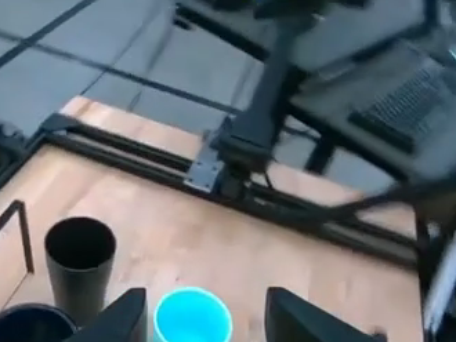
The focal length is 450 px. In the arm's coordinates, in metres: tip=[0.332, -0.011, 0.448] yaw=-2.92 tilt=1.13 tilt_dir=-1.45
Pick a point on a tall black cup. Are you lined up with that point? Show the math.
Tall black cup: at (79, 240)
Where the gripper would land if lowered straight down: below the image
Gap right in the image ≈ -0.054 m
Gap up in the image ≈ 0.296 m
Image right, in the arm's axes = (cos(yaw), sin(yaw)) = (cos(-2.92), sin(-2.92)) = (-0.976, -0.220)
Image up, in the arm's axes = (-sin(yaw), cos(yaw)) = (0.220, -0.976)
Move = gap right × image right + gap up × image up = -0.054 × (-0.976, -0.220) + 0.296 × (0.220, -0.976) = (0.118, -0.277) m
New position = tip + move = (0.332, -0.011) + (0.118, -0.277) = (0.450, -0.288) m
Length of the move = √(0.118² + (-0.277)²) = 0.301 m
Lined up (within 0.02 m)? 0.301 ≥ 0.02, so no
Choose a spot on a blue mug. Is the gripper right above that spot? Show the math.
Blue mug: at (194, 319)
Where the gripper would land if lowered straight down: below the image
Gap right in the image ≈ 0.090 m
Gap up in the image ≈ 0.232 m
Image right, in the arm's axes = (cos(yaw), sin(yaw)) = (cos(-2.92), sin(-2.92)) = (-0.976, -0.220)
Image up, in the arm's axes = (-sin(yaw), cos(yaw)) = (0.220, -0.976)
Move = gap right × image right + gap up × image up = 0.090 × (-0.976, -0.220) + 0.232 × (0.220, -0.976) = (-0.037, -0.246) m
New position = tip + move = (0.332, -0.011) + (-0.037, -0.246) = (0.295, -0.257) m
Length of the move = √((-0.037)² + (-0.246)²) = 0.249 m
Lined up (within 0.02 m)? 0.249 ≥ 0.02, so no
